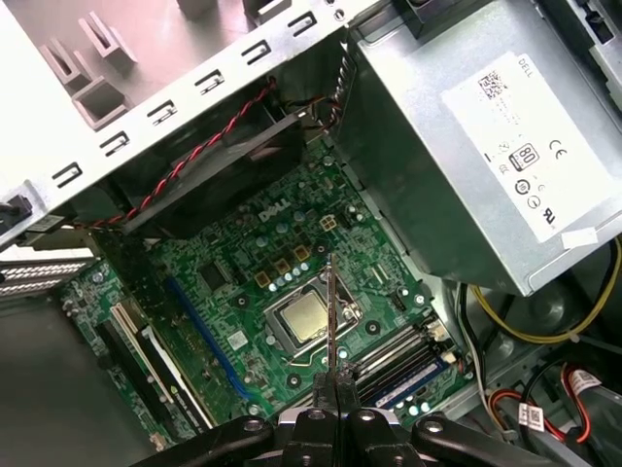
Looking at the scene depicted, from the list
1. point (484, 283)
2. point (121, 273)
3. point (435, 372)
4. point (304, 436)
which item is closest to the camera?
point (304, 436)

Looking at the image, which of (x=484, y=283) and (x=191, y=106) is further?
(x=484, y=283)

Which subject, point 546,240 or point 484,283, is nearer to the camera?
point 546,240

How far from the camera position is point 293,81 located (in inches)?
7.54

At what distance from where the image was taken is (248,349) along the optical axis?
11.94 inches

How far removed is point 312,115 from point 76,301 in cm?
23.4

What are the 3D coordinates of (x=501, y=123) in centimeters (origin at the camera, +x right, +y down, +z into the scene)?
(8.4, -5.0, 16.7)

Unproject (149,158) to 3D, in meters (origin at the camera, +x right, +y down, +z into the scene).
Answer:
(-0.068, -0.033, 0.160)

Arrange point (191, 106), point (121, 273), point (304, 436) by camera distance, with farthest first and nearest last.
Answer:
1. point (121, 273)
2. point (191, 106)
3. point (304, 436)

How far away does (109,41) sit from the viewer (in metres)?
0.292

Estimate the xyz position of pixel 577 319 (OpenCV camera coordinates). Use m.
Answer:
(0.219, 0.067, 0.313)

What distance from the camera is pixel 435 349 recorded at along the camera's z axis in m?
0.292

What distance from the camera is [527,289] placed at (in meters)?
0.166

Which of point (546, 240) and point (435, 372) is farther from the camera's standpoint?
point (435, 372)

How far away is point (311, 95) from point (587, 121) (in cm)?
13.9

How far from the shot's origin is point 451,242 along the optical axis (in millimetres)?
208

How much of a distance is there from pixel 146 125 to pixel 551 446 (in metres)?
0.271

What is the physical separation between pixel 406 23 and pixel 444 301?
8.66 inches

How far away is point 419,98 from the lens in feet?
0.549

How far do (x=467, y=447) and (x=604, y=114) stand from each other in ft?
0.524

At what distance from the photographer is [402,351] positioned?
0.987 feet

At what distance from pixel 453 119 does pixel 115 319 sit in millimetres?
280

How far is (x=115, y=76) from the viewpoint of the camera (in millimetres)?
315
